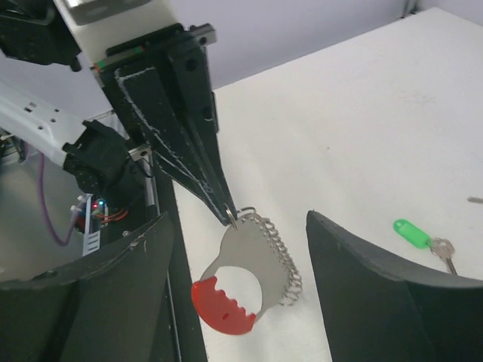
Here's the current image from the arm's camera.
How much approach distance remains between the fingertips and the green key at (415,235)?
10.2 cm
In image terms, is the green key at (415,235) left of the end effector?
no
